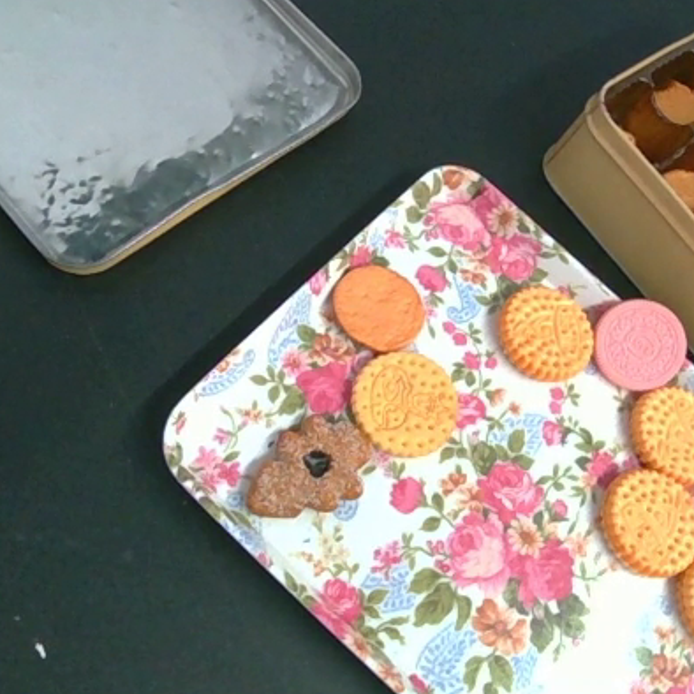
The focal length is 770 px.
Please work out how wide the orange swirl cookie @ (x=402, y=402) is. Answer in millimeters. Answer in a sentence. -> The physical width of the orange swirl cookie @ (x=402, y=402) comes out to 47 millimeters.
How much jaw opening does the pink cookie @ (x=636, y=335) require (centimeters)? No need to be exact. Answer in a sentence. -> The real-world width of the pink cookie @ (x=636, y=335) is close to 4 centimeters.
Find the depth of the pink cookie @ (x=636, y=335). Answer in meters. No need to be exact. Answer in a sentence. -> The depth of the pink cookie @ (x=636, y=335) is 0.37 meters.
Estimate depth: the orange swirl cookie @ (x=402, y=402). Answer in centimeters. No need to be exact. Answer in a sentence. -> The distance from the camera to the orange swirl cookie @ (x=402, y=402) is 33 centimeters.
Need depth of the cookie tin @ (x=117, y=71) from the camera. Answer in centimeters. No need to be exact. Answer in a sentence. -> The camera is separated from the cookie tin @ (x=117, y=71) by 37 centimeters.
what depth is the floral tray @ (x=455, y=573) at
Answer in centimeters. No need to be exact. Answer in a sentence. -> The distance between the lens and the floral tray @ (x=455, y=573) is 32 centimeters.
